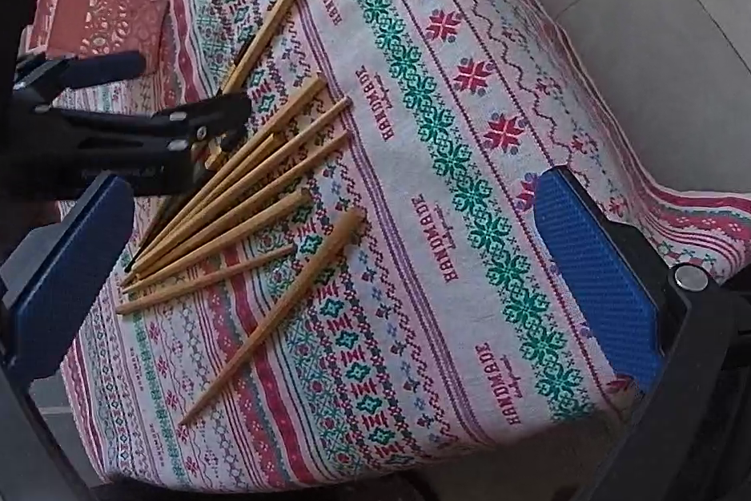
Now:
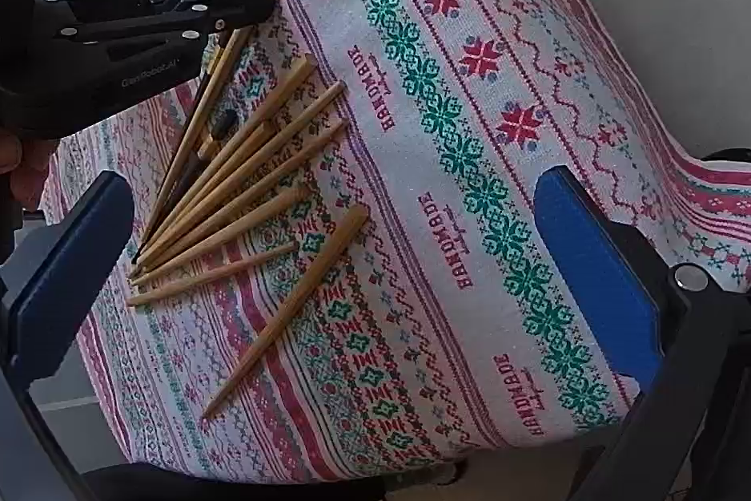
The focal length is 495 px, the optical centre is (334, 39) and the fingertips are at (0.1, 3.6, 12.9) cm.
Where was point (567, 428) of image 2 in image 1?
[543, 416]
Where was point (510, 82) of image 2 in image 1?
[496, 96]
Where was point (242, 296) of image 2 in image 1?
[236, 299]
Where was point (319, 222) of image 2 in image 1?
[318, 224]
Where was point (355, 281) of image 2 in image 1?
[348, 279]
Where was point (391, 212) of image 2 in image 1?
[386, 213]
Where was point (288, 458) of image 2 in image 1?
[267, 462]
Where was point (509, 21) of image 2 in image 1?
[498, 46]
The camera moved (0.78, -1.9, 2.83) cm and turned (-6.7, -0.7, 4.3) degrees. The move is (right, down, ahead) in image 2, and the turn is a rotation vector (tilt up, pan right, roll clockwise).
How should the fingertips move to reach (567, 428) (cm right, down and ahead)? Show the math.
Same point in image 1: (543, 416)
Lens distortion: too large to triangulate
Depth ≈ 12.2 cm
Right of the camera ≈ 8.4 cm
Down from the camera ≈ 14.1 cm
From the fingertips = (right, down, depth) − fingertips = (8.4, 14.1, 12.2) − (0.1, 3.6, 12.9) = (8.3, 10.5, -0.7) cm
Is that point where the fingertips would close? no
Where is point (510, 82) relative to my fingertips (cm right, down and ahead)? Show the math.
Same point in image 1: (496, 96)
Lens distortion: small
Without the rotation = (496, 96) rotated by (6.7, 0.7, -4.3) degrees = (504, 26)
Shift in y = 26 − 82 = -56 px
Pixels from centre = 26 − 39 = -13 px
Depth = (focal length × move down − pixels from centre × move ahead) ÷ shift = (495 × (-1.9) − (-13) × 2.83) ÷ (-56) = (-940.5 − (-36.79)) ÷ (-56) = -903.71 ÷ (-56) = 16.1 cm
Right of the camera ≈ 6.0 cm
Down from the camera ≈ 1.5 cm
From the fingertips = (right, down, depth) − fingertips = (6.0, 1.5, 16.1) − (0.1, 3.6, 12.9) = (5.9, -2.1, 3.2) cm
Is that point where the fingertips would close? no
